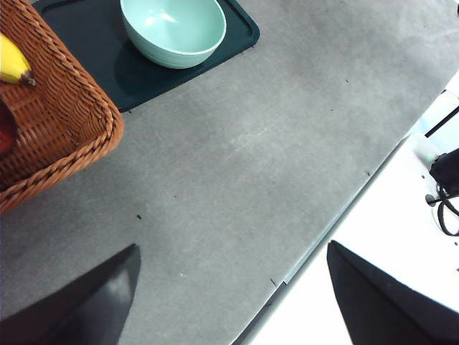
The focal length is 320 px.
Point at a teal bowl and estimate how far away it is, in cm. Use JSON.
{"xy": [177, 34], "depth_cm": 43.3}
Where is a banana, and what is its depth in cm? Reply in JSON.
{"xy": [15, 67], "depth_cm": 29.4}
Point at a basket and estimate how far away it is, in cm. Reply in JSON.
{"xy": [69, 122], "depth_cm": 32.2}
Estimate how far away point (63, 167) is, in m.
0.263
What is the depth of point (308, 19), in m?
0.554
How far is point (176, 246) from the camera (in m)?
0.332
